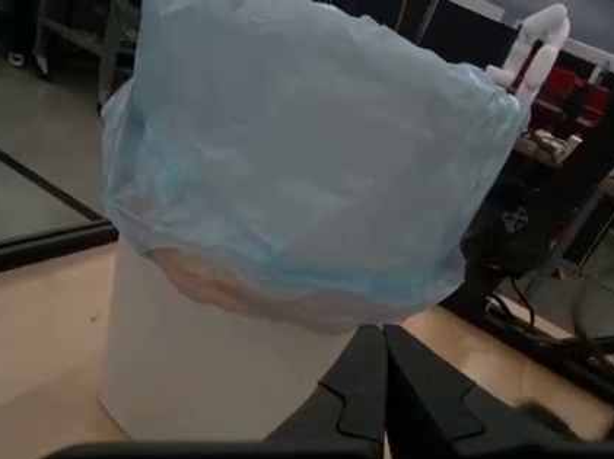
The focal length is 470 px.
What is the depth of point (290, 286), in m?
0.199
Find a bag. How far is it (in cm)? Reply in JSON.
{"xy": [309, 144], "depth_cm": 19.7}
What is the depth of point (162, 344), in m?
0.266
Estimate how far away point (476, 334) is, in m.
0.668
